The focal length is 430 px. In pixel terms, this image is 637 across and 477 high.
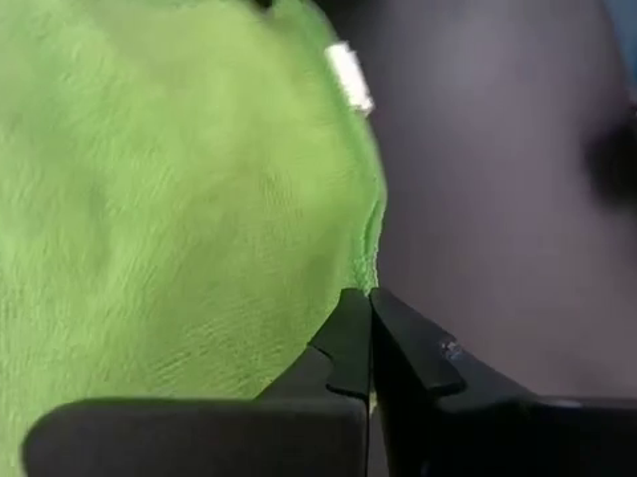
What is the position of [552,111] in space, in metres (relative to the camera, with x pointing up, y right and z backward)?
(0.064, 0.119, -0.214)

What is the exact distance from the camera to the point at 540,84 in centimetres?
21.4

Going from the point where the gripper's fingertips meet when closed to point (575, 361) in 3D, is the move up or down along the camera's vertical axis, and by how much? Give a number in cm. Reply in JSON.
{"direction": "down", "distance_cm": 3.6}

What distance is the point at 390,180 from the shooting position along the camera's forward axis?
0.552ft

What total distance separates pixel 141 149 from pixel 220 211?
0.027 metres

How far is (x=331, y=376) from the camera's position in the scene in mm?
64

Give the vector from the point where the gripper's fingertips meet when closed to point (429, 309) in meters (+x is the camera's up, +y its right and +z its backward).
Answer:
(-0.007, 0.030, -0.056)

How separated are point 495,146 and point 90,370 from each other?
0.179 meters

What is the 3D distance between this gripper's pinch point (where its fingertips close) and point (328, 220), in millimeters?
38

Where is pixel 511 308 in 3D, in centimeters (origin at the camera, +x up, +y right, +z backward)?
(-3.0, 8.3, -18.1)

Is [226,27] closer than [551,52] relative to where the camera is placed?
Yes

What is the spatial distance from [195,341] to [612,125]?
24.5cm

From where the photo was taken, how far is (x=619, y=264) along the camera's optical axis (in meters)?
0.213

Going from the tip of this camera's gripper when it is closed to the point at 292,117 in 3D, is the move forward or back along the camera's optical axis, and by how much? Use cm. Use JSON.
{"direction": "forward", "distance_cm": 3.1}

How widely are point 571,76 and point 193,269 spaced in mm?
222

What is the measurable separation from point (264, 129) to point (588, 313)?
17.3cm

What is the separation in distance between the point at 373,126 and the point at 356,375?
12.4cm

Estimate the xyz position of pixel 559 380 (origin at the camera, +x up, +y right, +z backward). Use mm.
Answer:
(-63, 106, -184)

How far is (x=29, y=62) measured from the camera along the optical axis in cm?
11.4

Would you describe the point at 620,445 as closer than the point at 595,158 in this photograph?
Yes

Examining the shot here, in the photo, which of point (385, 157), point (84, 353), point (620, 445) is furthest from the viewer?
point (385, 157)

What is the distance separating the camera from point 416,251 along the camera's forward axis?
16.7 cm

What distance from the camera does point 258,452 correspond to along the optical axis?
1.42 inches

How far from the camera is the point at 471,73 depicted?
19.6 cm

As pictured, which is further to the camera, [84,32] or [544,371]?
[544,371]

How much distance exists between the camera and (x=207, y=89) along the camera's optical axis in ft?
0.423

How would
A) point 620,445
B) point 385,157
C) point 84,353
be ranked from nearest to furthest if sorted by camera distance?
point 620,445
point 84,353
point 385,157
